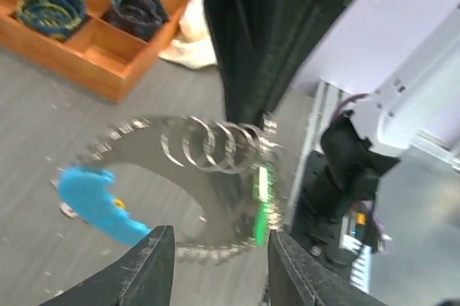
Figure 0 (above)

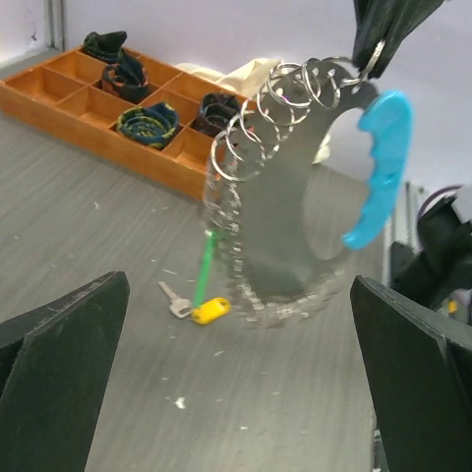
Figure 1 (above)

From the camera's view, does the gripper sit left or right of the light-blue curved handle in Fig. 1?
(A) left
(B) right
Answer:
(A)
